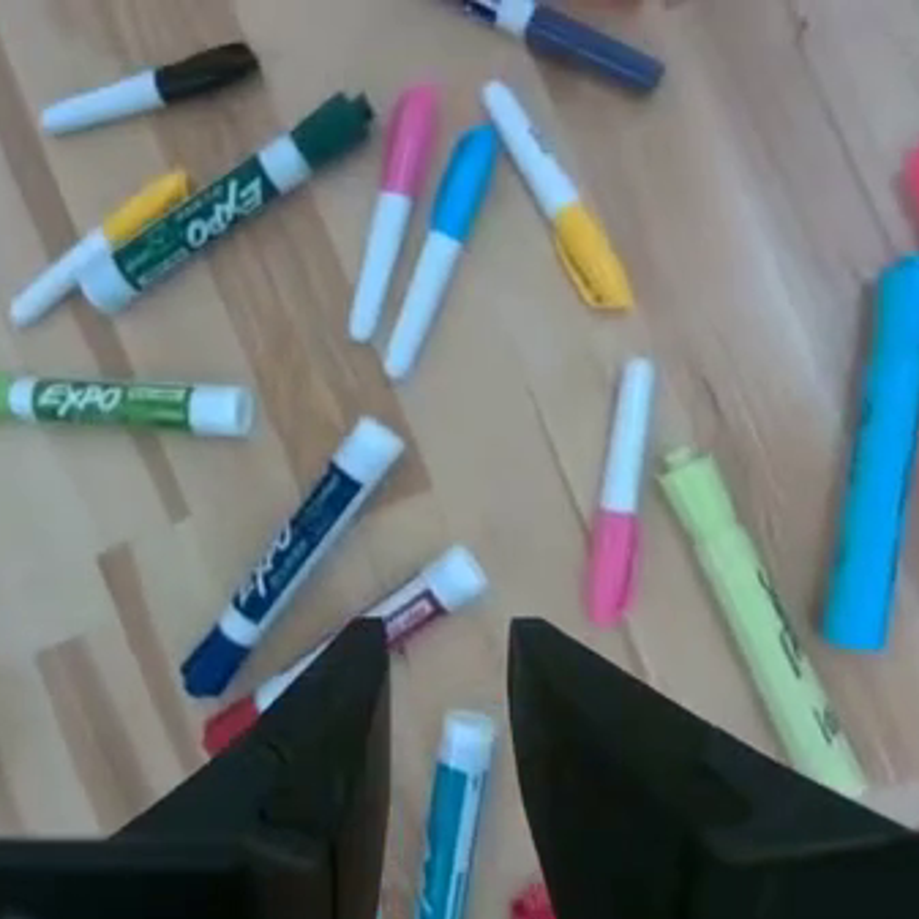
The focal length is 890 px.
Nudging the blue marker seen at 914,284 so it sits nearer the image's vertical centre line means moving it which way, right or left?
left
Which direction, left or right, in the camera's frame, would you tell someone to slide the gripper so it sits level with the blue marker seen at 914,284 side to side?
right
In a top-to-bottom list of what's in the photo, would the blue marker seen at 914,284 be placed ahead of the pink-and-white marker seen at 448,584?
yes
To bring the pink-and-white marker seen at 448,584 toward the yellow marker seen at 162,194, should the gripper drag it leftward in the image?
yes
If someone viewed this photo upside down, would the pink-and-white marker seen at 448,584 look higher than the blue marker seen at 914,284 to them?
yes
